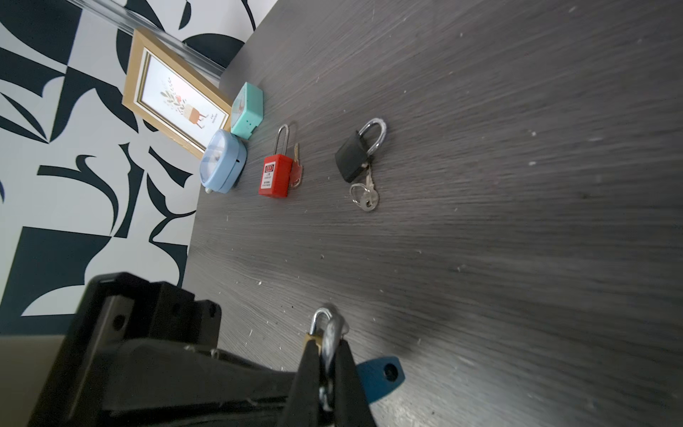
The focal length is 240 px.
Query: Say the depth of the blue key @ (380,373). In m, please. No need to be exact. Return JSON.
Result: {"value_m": 0.10}
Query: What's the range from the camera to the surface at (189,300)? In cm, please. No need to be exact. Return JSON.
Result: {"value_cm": 14}
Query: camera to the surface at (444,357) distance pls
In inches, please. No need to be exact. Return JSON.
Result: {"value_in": 5}
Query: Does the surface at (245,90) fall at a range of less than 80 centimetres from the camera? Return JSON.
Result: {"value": true}
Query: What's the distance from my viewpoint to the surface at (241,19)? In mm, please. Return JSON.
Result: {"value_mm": 529}
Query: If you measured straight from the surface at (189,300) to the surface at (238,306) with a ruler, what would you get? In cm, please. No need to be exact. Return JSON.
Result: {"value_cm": 21}
